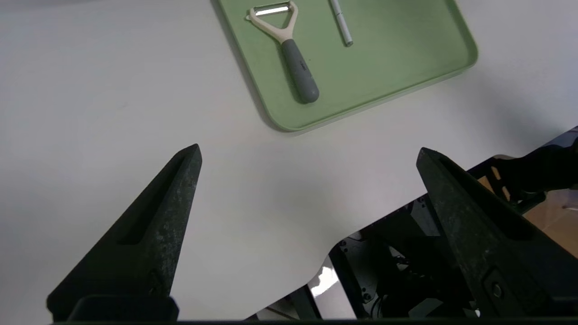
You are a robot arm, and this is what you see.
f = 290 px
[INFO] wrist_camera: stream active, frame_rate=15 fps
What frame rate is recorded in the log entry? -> 15 fps
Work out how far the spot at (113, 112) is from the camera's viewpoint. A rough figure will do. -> About 31 centimetres
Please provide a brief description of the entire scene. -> The photograph looks down on a pale, smooth surface with a green tray near the top, which holds a peeler with a grey handle and part of a slender silver-grey object. Two dark gripper fingers extend into view from the lower left and lower right. Black equipment is visible beyond the edge of the surface at the lower right.
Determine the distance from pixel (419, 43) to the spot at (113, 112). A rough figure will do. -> About 44 centimetres
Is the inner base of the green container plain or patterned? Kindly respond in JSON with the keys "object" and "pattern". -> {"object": "green container", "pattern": "plain"}
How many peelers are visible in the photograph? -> There is one peeler visible.
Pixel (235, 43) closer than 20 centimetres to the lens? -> No
